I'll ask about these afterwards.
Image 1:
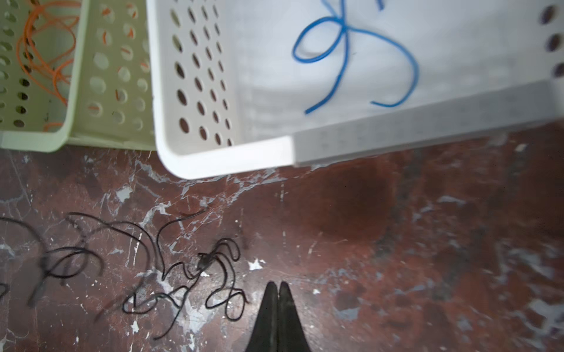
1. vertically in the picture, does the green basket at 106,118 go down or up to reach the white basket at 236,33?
up
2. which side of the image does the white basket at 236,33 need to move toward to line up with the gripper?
right
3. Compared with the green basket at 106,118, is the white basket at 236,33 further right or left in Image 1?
right
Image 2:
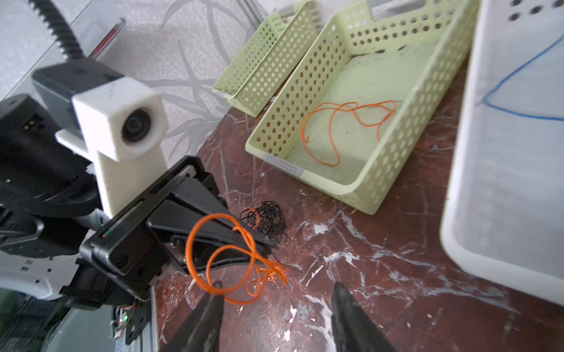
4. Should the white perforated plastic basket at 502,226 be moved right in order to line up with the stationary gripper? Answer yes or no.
No.
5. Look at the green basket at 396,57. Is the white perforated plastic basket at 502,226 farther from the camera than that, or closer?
closer
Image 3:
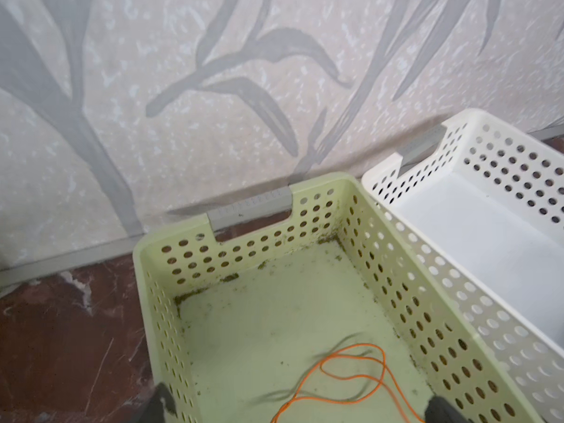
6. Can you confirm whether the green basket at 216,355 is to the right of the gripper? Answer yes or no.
No.
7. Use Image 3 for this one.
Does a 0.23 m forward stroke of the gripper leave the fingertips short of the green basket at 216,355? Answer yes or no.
No.
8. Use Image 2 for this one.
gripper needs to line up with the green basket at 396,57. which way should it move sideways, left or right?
right
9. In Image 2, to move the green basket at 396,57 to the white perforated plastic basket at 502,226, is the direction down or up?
down
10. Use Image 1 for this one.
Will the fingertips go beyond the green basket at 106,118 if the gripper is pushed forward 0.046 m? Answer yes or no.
No.
